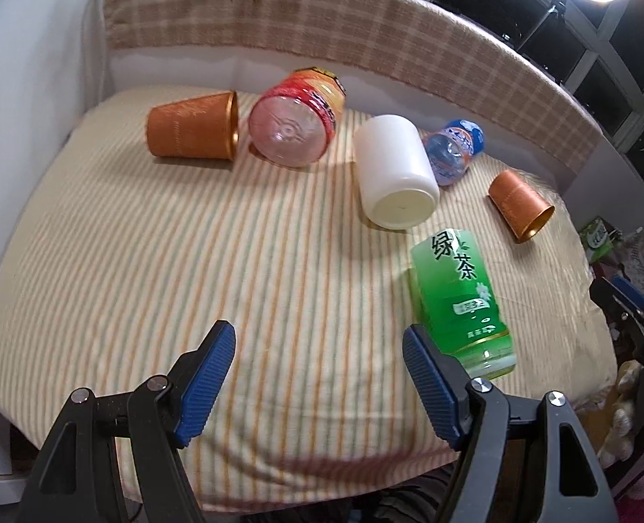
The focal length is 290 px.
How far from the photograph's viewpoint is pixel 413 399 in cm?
18.7

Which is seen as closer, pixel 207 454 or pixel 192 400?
pixel 192 400

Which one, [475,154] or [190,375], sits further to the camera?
[475,154]

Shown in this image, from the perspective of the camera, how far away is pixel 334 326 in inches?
7.97

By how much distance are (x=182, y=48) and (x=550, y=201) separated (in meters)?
0.654

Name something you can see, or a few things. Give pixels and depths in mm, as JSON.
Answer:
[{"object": "white jar", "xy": [396, 177], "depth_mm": 212}, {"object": "red-labelled bottle", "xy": [296, 121], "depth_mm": 227}, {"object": "green tea bottle", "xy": [460, 298], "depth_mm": 179}, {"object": "table", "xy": [151, 261], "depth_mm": 190}, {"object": "blue-orange bottle", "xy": [453, 149], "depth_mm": 279}]

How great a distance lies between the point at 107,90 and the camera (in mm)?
298

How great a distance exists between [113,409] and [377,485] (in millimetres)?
212

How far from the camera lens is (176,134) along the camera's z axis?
8.24 inches

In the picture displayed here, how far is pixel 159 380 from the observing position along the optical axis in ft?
0.232

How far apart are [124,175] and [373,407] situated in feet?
0.972

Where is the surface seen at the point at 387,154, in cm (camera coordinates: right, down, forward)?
(5.6, -9.0, 22.5)

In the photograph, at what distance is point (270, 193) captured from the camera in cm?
25.0

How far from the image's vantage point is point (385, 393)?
0.607ft

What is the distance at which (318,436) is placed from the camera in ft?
0.526

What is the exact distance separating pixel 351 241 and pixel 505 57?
0.370 metres

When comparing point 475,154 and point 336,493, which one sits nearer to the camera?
point 336,493

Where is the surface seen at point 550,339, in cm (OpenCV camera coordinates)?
(27.0, 9.4, 25.0)
